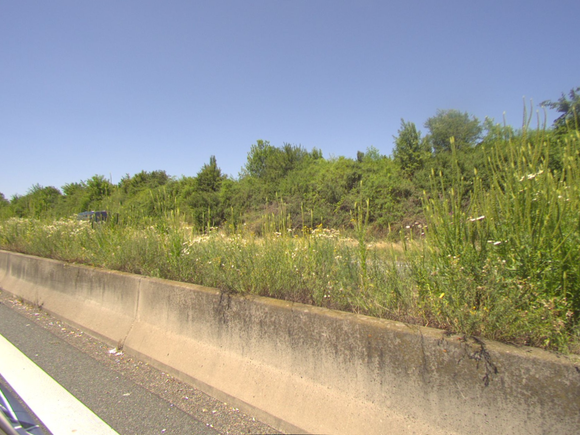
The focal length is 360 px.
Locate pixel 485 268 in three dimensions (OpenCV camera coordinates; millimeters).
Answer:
(9152, 2305, 16989)

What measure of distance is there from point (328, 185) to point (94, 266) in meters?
25.9

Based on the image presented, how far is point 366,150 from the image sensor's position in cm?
3710

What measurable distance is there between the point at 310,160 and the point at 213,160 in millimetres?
17498

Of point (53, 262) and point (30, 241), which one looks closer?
point (53, 262)

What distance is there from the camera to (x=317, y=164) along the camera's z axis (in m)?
38.5

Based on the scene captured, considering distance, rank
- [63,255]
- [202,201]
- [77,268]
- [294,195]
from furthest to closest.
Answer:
1. [202,201]
2. [294,195]
3. [63,255]
4. [77,268]

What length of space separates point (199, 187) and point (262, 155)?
10.4 metres

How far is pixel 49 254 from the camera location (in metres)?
7.17

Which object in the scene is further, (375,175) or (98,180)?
(98,180)

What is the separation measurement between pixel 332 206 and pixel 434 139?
33.4ft

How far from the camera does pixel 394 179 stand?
91.6ft

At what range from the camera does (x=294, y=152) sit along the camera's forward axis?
39.1 metres

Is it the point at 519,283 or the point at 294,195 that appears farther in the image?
the point at 294,195

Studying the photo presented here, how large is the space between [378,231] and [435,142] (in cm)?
1022

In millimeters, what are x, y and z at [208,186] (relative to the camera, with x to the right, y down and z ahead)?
(-10420, -3903, 46076)

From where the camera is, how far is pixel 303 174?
122 ft

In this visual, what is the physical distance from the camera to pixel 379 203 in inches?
1071

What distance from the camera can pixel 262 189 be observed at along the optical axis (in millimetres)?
38566

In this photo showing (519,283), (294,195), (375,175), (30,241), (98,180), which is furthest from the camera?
(98,180)

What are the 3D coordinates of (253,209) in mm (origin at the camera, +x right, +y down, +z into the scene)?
(-3874, -832, 39164)

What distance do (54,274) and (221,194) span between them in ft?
126

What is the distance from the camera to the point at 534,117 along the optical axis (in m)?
2.59
